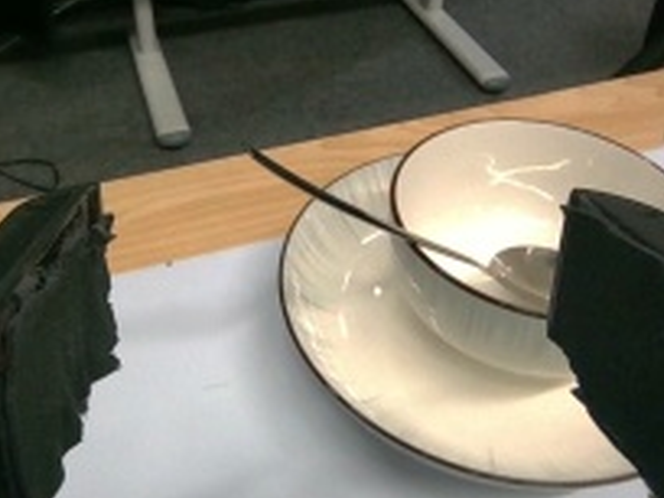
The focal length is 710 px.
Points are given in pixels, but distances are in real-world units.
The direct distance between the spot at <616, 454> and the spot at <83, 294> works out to 8.7 inches.
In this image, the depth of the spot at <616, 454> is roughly 10.1 inches.
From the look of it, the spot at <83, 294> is 3.5 inches from the camera.
